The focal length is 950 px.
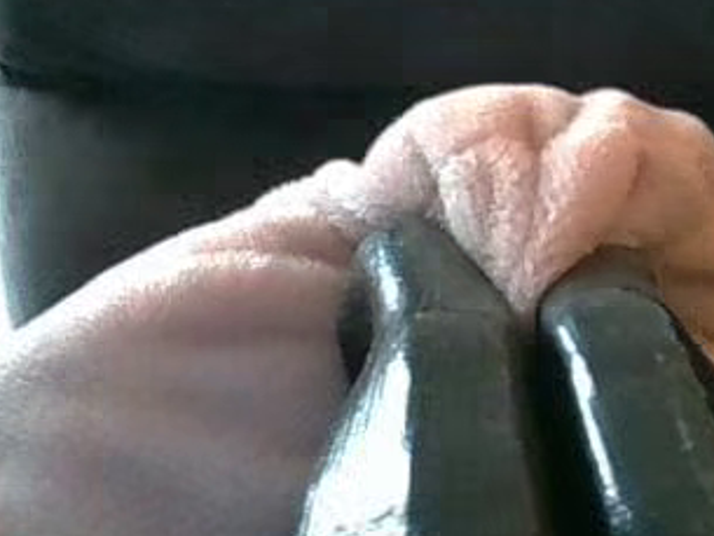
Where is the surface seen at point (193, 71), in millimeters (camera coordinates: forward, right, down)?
(449, -78, -94)

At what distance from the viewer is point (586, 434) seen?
6.3 cm

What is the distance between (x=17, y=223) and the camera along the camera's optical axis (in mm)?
520

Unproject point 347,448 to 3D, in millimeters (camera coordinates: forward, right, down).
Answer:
(64, -1, 12)

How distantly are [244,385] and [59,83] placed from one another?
1.423 feet

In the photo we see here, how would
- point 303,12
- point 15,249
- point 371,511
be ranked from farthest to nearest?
point 15,249
point 303,12
point 371,511

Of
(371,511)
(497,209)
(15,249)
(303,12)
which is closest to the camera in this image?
(371,511)

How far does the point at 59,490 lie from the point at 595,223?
57 mm

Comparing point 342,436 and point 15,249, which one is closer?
point 342,436

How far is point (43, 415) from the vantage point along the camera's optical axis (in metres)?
0.094

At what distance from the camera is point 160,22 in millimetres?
437

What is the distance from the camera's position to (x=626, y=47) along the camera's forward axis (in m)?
0.358

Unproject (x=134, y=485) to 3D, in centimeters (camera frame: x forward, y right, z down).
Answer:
(9.0, -2.1, 2.0)

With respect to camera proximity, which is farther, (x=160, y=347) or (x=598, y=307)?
(x=160, y=347)

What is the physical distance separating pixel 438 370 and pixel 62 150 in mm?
461

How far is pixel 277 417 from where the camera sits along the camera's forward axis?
0.096 metres

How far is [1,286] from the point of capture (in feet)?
1.820

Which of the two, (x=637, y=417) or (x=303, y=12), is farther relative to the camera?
(x=303, y=12)

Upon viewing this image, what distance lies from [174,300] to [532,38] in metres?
0.297

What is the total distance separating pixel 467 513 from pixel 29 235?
491 mm

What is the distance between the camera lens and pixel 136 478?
0.091 m

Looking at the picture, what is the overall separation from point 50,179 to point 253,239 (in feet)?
1.373

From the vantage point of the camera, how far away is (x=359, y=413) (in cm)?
6.7
